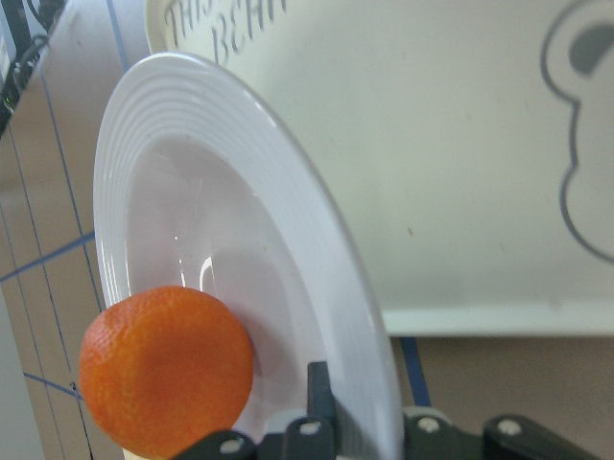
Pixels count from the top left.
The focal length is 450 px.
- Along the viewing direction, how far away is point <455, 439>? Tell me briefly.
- 10.6 centimetres, roughly.
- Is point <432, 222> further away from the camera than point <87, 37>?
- No.
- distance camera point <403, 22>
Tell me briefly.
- 20.4 centimetres or so.
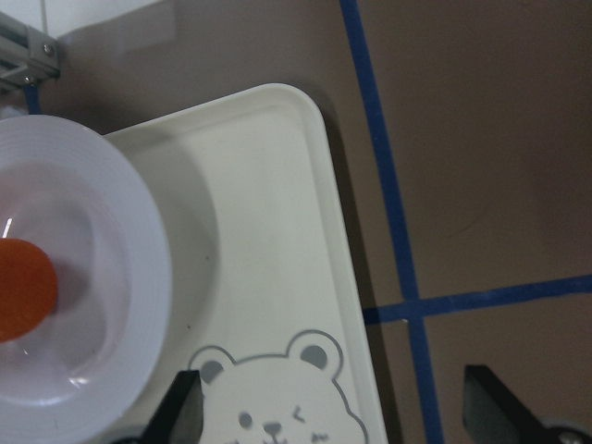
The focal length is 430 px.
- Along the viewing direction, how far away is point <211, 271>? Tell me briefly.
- 28.4 centimetres, roughly.
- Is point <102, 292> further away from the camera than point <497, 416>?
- Yes.
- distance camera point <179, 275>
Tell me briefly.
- 29.0 centimetres or so.
